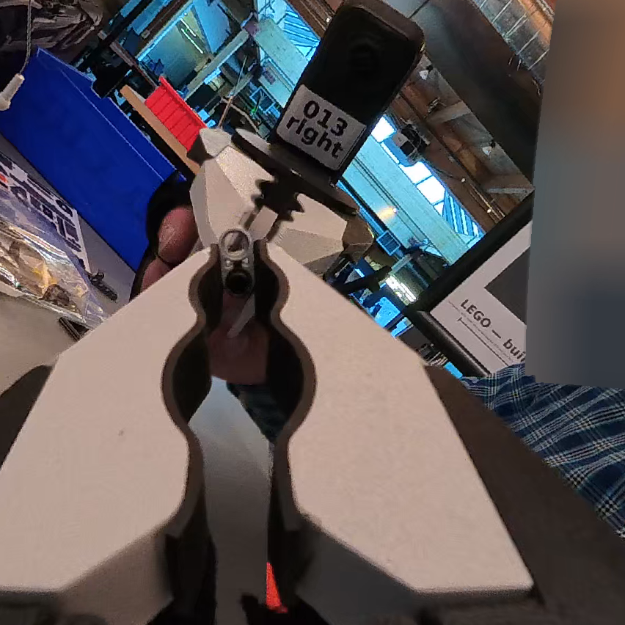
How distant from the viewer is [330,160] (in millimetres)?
316

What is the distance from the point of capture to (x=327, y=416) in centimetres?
8.6

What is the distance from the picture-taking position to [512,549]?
0.071m

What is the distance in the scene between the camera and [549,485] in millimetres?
79

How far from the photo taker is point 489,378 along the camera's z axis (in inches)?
19.11

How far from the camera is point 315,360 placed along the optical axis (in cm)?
9.7

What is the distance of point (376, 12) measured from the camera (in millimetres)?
269

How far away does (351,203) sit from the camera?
11.37 inches

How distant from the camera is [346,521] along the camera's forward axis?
0.071 meters
